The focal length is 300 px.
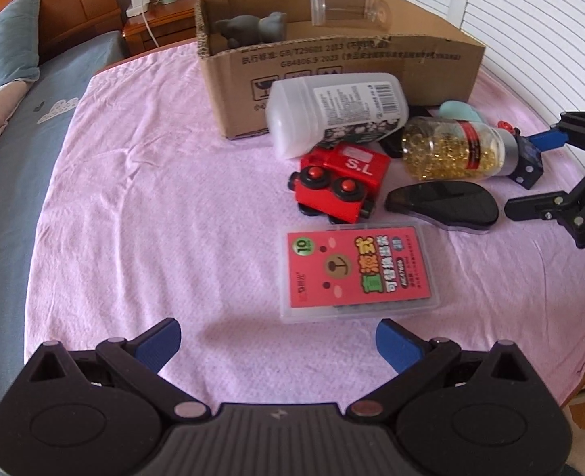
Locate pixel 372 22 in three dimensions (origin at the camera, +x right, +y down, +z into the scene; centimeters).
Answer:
(11.6, -30.4, 33.4)

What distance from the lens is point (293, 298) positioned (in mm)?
150

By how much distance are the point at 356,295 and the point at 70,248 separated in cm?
19.9

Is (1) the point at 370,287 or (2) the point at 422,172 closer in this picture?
(1) the point at 370,287

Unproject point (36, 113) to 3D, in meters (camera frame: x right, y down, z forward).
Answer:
(-0.566, -0.288, 0.442)

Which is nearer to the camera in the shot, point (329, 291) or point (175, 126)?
point (329, 291)

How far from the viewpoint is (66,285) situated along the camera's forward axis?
163 millimetres

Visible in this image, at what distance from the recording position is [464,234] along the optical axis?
0.179 meters

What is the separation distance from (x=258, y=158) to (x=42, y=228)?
0.636 feet

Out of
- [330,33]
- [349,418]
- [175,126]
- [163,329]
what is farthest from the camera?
[330,33]

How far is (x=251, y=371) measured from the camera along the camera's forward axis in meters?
0.139

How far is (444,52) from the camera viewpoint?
0.193 meters

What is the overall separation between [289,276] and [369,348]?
5.6 centimetres

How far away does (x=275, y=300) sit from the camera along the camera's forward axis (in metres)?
0.159

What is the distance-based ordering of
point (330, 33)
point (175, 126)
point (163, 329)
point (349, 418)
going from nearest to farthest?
point (349, 418) < point (163, 329) < point (175, 126) < point (330, 33)

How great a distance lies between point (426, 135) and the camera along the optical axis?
0.172 metres

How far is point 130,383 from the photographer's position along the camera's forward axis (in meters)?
0.064

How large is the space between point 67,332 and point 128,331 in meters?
0.050

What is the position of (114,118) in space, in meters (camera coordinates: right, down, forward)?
(-0.183, -0.127, 0.255)

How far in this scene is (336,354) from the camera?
14.3cm

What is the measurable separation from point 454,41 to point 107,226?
1.021 feet

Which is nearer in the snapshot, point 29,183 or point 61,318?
point 61,318

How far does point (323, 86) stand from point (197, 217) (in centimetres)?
11.4
